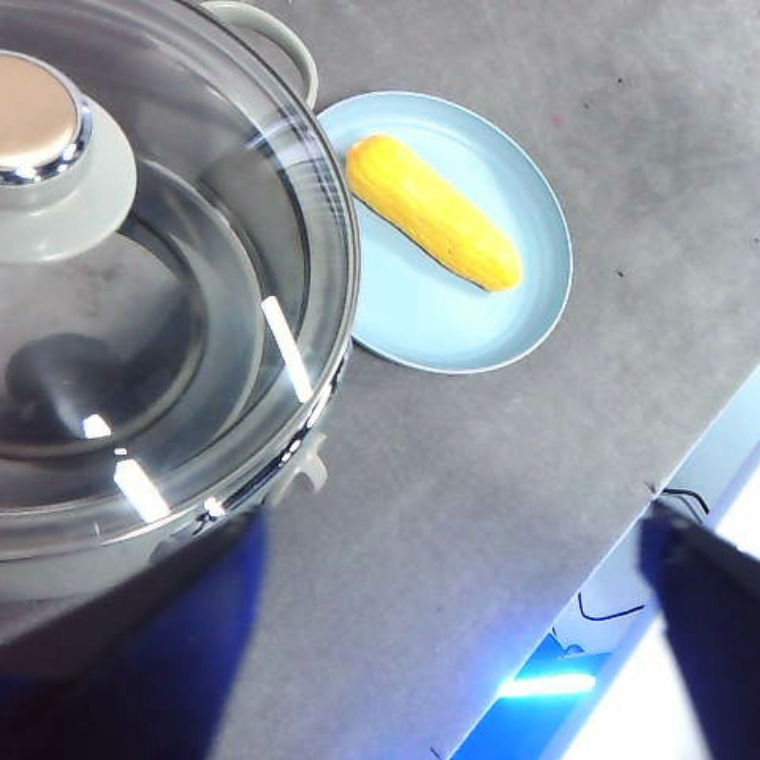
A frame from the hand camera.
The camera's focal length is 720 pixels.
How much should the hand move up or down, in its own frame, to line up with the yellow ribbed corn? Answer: up 31 millimeters
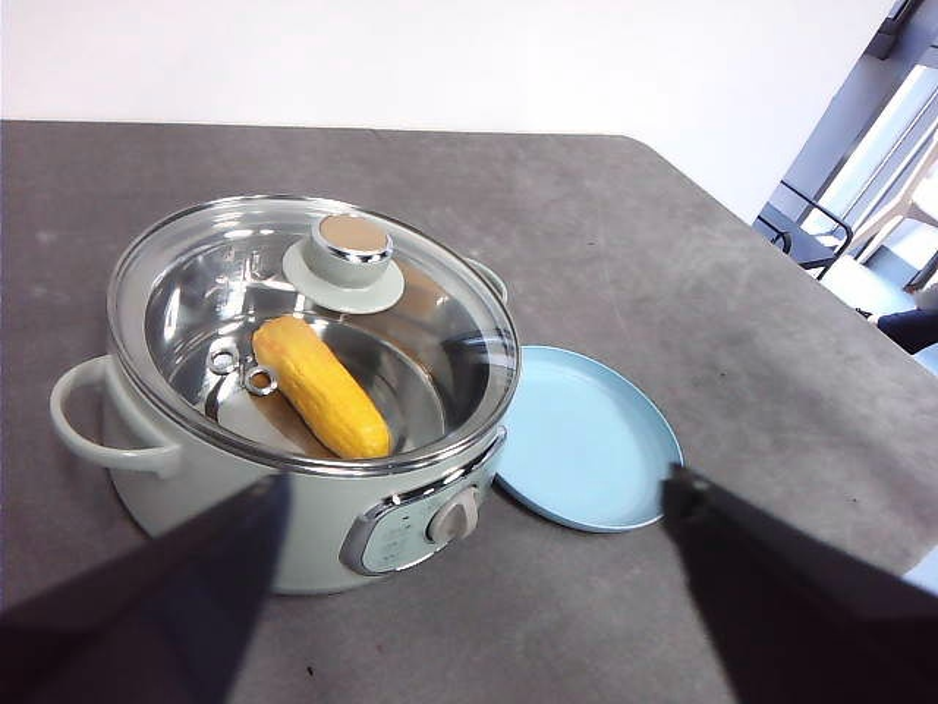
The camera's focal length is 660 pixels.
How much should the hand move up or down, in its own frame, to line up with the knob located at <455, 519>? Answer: down 152 millimeters
